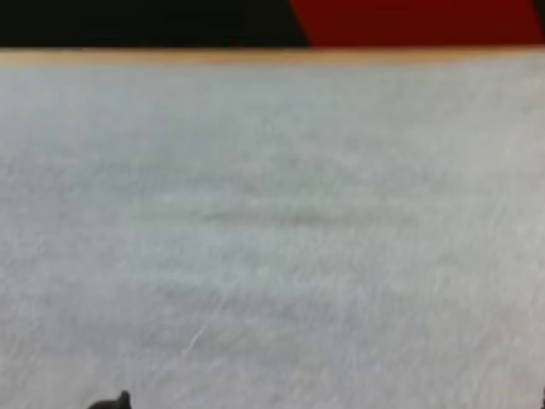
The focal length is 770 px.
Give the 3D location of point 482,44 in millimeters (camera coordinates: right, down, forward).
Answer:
(264, -201, 971)

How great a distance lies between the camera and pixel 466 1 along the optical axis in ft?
3.10

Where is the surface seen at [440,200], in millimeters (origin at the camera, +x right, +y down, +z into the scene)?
(116, -3, 526)

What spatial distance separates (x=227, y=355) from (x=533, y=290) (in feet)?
0.60

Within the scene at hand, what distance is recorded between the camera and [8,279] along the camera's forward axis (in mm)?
510

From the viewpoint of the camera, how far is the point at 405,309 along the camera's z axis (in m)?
0.45

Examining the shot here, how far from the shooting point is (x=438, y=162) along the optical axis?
0.56m

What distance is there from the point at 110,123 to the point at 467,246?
1.071ft

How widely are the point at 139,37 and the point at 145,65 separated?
0.942ft

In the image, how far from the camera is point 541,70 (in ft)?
2.15

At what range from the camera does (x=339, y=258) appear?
19.30 inches

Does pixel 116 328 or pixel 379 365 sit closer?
pixel 379 365

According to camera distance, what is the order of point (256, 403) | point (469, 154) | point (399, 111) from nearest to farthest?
point (256, 403)
point (469, 154)
point (399, 111)

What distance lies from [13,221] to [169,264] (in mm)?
134

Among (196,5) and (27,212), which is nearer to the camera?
(27,212)

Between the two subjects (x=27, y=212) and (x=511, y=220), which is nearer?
(x=511, y=220)

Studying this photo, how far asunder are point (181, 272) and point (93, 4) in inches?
23.13

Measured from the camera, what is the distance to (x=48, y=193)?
1.911 ft

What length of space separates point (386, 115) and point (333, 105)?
48 millimetres

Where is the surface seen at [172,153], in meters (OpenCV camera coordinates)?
(-0.079, -0.040, 0.609)

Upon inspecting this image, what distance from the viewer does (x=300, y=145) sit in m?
0.60

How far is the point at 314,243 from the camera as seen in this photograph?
506 millimetres

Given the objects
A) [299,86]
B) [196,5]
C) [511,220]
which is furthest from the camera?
[196,5]
